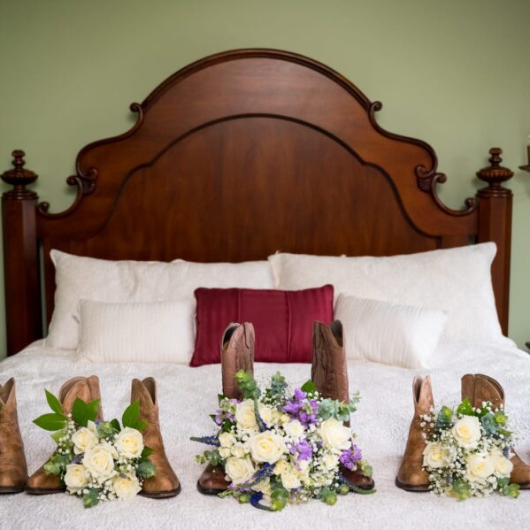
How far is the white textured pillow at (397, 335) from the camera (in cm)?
235.2
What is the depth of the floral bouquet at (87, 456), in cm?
139.1
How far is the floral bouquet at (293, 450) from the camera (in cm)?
137.6
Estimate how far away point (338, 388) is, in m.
1.543
